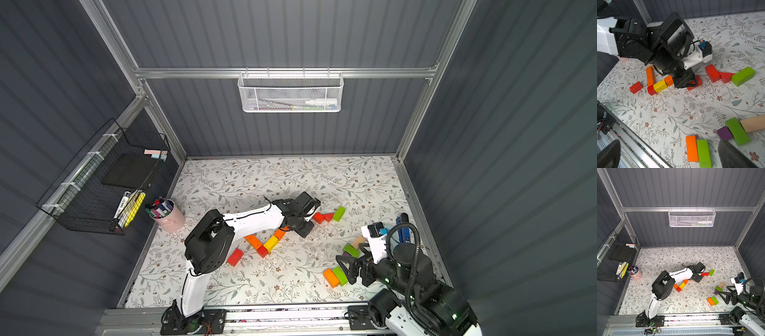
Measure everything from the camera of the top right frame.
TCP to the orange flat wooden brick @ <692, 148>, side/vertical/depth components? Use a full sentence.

The fingertips will meet the orange flat wooden brick @ <692, 148> after a gripper-frame move of 2.3 inches to the right, 7.1 inches down and 4.8 inches forward.

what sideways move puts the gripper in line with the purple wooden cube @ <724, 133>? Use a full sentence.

The sideways correction needed to align the end effector with the purple wooden cube @ <724, 133> is 5.7 inches to the right.

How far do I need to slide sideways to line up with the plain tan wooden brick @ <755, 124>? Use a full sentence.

The left-right offset of the plain tan wooden brick @ <755, 124> with respect to the end effector is 8.5 inches to the right.

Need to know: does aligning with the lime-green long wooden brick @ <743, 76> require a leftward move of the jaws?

no

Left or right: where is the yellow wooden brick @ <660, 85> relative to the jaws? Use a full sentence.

Horizontally, the yellow wooden brick @ <660, 85> is offset from the gripper to the left.

